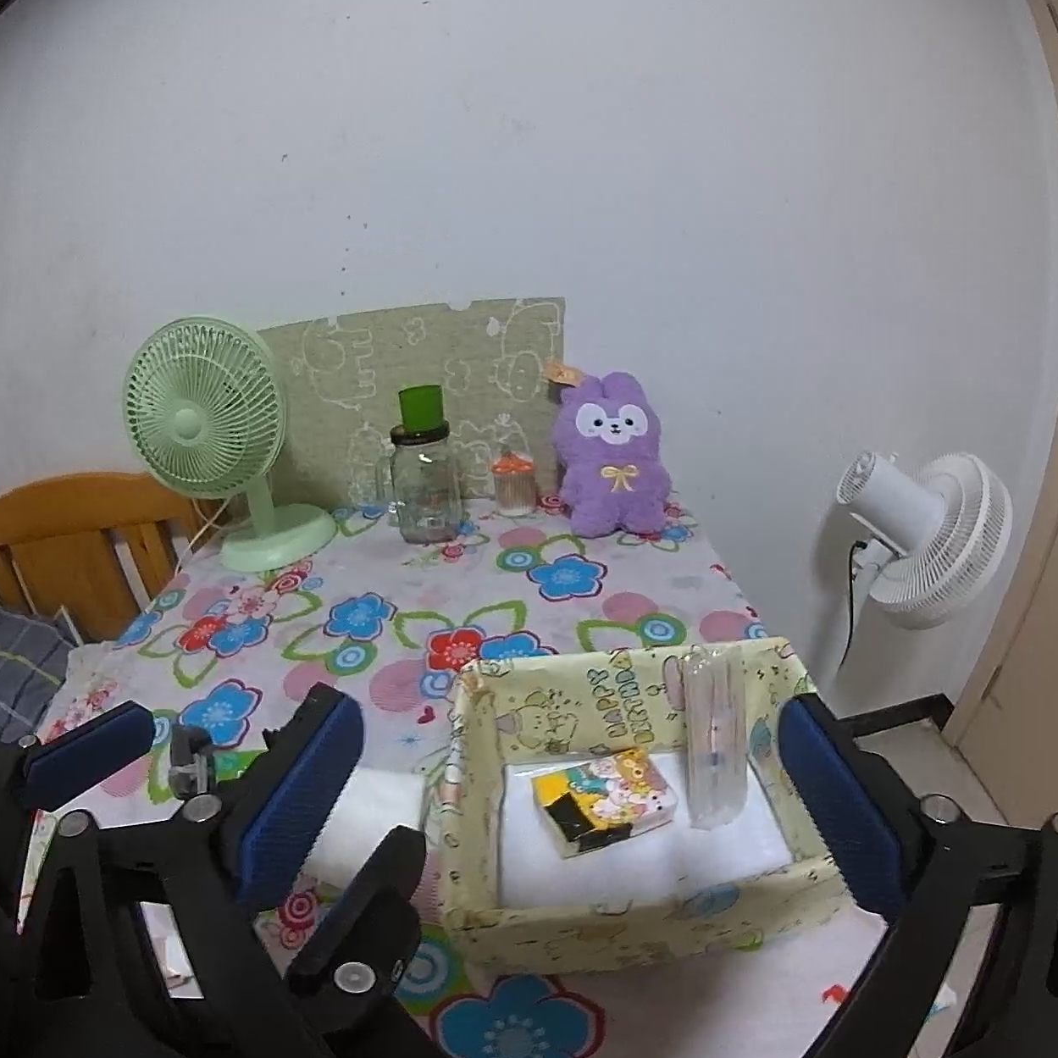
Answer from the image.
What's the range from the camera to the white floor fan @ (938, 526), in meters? 0.61
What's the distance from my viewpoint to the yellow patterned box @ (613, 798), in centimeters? 28
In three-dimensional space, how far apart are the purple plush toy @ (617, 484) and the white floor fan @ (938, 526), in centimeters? 47
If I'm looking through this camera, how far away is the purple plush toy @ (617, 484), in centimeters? 61
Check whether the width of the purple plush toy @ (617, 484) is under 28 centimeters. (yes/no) Yes.
